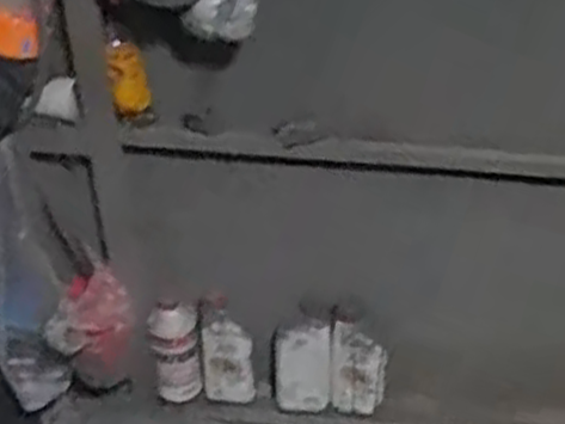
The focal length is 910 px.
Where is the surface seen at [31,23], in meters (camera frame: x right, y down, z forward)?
(-0.323, -0.244, 1.202)

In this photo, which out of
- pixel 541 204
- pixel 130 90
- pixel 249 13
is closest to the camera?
pixel 249 13

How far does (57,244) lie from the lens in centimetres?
141.5

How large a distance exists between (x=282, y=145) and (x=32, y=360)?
0.499 m

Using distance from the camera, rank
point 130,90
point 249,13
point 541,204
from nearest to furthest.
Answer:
1. point 249,13
2. point 130,90
3. point 541,204

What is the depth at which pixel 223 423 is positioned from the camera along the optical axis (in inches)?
62.54

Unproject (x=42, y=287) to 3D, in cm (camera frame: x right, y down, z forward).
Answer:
(-36.2, 11.4, 141.1)

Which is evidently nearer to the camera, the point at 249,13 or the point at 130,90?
the point at 249,13

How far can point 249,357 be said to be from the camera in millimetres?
1538

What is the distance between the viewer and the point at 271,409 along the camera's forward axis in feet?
5.270

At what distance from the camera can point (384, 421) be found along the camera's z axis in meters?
1.651

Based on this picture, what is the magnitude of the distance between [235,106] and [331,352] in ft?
1.512

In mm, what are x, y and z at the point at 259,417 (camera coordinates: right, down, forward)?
(-39, 359, 1600)

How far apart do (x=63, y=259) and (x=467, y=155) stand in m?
0.632

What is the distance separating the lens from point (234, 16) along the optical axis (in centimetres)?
112.4

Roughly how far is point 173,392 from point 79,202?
381mm

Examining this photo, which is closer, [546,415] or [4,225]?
[4,225]

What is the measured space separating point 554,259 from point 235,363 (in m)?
0.605

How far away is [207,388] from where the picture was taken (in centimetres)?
156.2

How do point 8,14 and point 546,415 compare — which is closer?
point 8,14

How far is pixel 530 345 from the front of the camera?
1.566 m

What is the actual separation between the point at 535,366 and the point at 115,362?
726 mm

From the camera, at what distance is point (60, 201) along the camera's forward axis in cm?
138.6
